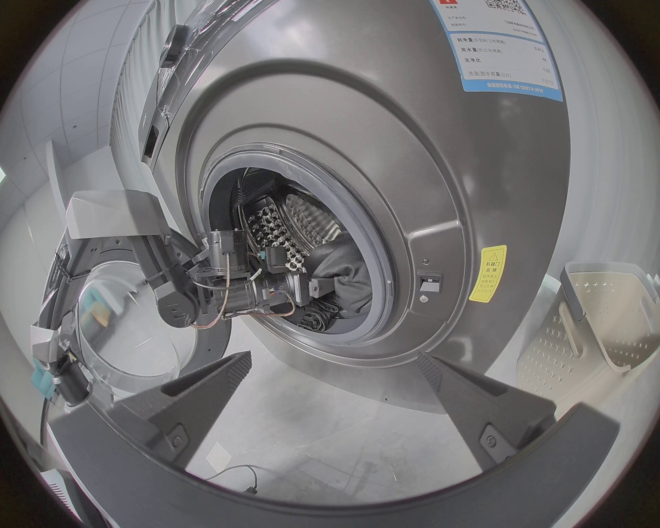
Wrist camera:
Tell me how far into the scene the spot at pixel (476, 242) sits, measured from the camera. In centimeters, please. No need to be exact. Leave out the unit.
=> 10
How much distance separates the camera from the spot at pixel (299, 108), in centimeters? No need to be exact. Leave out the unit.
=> 11
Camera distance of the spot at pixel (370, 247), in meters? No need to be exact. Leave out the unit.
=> 0.15
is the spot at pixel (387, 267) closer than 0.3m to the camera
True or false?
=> True
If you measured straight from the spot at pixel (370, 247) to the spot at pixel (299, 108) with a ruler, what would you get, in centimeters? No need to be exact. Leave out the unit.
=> 12
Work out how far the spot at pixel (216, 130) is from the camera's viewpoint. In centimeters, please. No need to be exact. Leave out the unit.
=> 15
